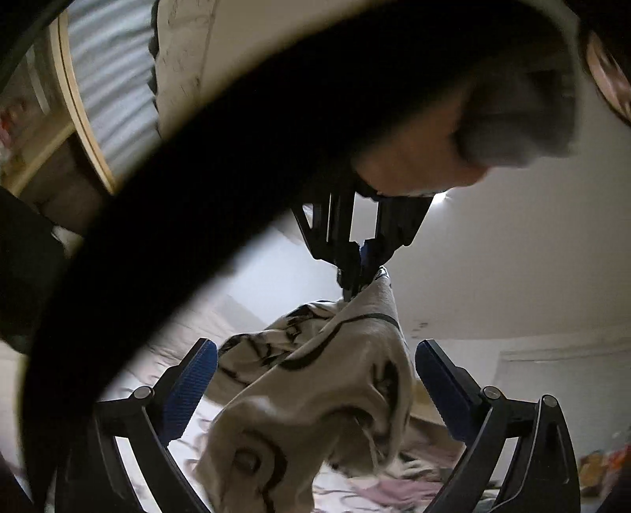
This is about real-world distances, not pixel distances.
Going straight from the spot at pixel (495, 330) to the spot at pixel (154, 143) covers 226.9 centimetres.
The spot at pixel (497, 380) has a depth from the camera of 103.7 centimetres.
Measured from the camera, the spot at pixel (154, 143) is 93.9 centimetres away.
The picture puts the spot at pixel (519, 328) at a depth of 107.2 centimetres.
The range from the camera to the spot at pixel (492, 115) is 5.4 centimetres.
